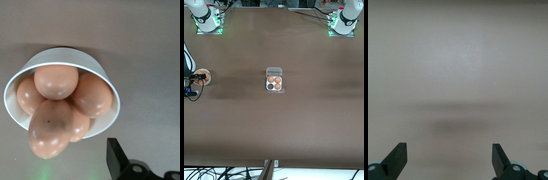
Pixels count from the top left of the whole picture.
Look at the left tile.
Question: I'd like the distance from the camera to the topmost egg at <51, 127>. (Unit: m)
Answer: 0.155 metres.

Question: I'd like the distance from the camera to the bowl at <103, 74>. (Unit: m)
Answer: 0.176 metres.

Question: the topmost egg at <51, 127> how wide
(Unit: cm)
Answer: 3.9 centimetres.

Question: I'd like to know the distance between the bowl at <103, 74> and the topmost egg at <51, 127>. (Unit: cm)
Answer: 6.8 centimetres.

